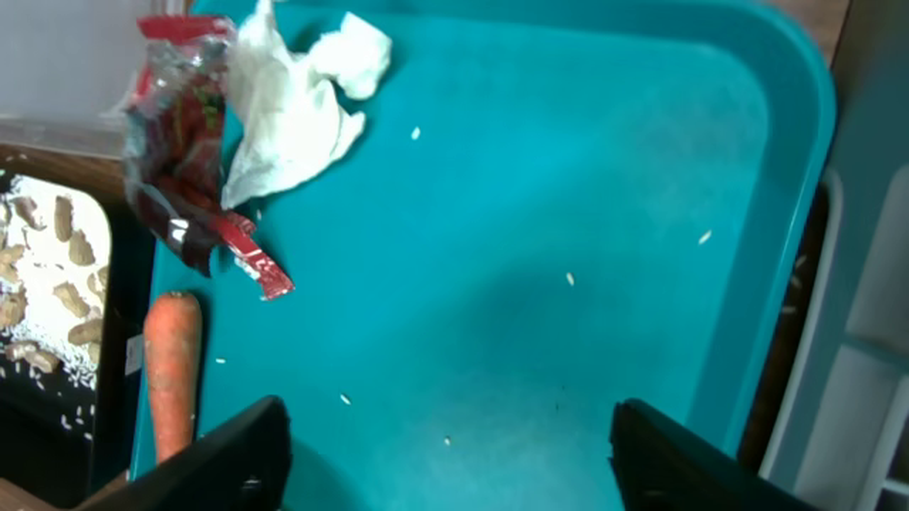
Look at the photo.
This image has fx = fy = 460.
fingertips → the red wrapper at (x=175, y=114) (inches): 6.7
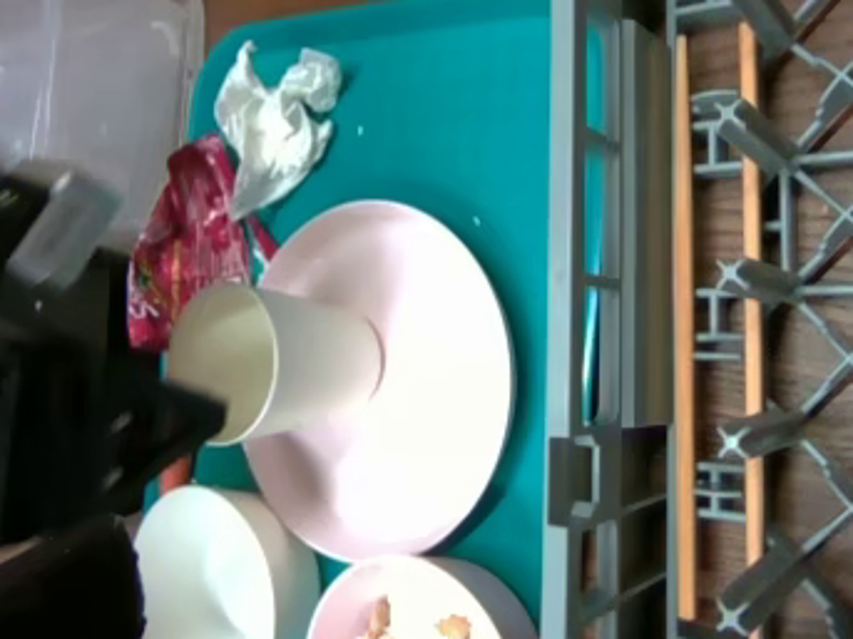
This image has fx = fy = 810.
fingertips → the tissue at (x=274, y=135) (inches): 15.9
